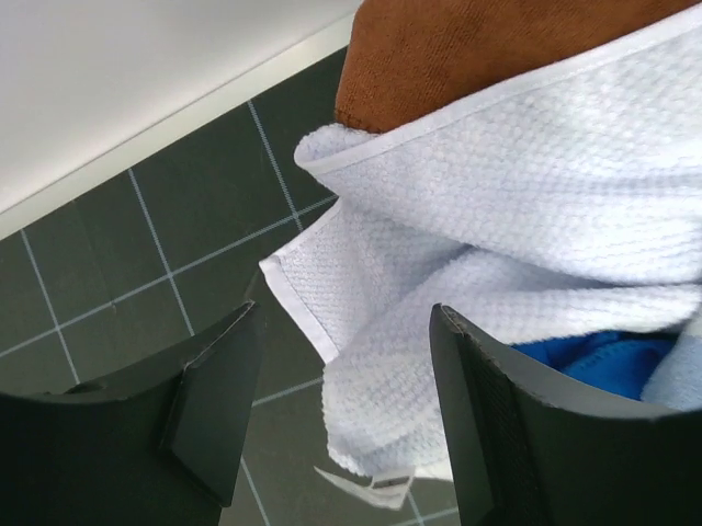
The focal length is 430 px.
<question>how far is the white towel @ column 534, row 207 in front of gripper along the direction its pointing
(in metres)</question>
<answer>0.047 m</answer>
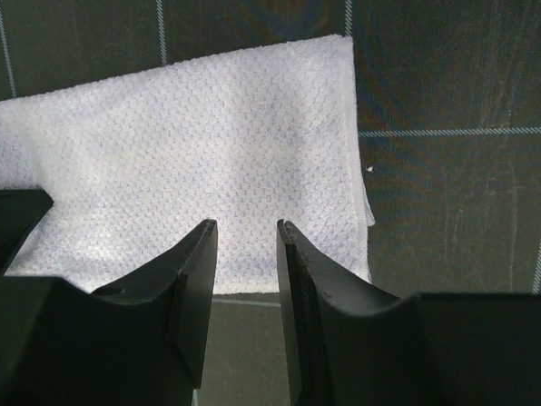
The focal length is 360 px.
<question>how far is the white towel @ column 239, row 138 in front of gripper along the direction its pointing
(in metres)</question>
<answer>0.062 m</answer>
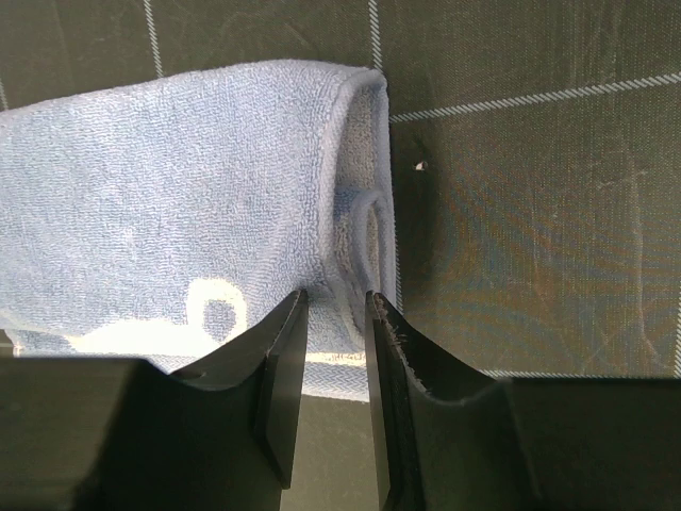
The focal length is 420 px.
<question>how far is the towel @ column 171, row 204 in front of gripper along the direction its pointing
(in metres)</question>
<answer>0.048 m</answer>
